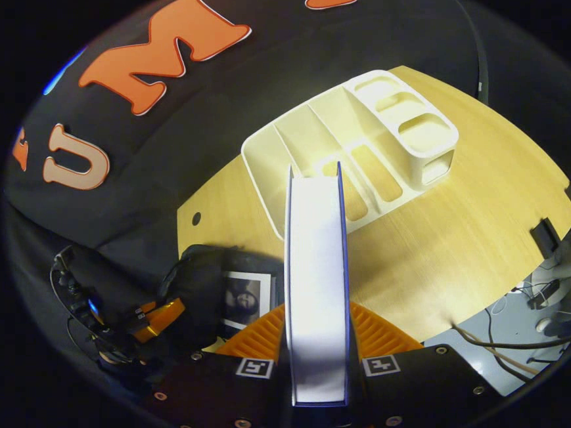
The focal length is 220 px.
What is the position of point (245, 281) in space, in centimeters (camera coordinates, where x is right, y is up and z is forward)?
(-9.4, -17.2, 44.8)

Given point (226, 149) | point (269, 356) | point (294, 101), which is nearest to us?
point (269, 356)

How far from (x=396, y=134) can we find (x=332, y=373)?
1.058 feet

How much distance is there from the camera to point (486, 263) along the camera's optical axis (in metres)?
0.227

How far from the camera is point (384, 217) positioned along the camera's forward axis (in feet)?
1.214

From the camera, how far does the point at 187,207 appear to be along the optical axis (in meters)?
0.800

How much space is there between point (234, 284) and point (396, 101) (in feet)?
1.788

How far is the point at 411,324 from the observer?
0.269 m

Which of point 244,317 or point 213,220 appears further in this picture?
point 213,220

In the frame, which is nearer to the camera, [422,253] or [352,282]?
[422,253]

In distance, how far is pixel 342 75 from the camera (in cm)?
49.0

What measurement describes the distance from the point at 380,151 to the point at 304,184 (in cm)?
37.4

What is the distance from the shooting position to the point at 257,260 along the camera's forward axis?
467 mm

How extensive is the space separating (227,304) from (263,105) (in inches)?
24.22

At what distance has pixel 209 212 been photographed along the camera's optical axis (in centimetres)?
69.6

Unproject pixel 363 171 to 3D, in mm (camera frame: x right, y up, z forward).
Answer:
(168, 109, 432)

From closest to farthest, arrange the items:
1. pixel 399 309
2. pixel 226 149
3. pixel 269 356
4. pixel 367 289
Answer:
pixel 269 356 → pixel 399 309 → pixel 367 289 → pixel 226 149

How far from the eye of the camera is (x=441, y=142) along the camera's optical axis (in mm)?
226

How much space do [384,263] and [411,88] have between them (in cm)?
36.5

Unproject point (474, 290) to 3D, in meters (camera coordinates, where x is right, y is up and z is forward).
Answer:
(0.315, -0.148, 0.224)

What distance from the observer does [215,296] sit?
43.5 centimetres

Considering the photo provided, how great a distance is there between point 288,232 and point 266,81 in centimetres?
53.7

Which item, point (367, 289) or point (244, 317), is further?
point (244, 317)
